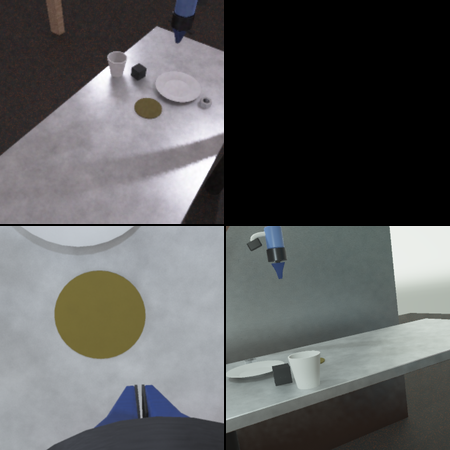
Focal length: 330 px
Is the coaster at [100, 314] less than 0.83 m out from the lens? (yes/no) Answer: yes
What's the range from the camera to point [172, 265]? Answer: 0.36 m
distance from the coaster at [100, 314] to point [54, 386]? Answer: 0.11 m
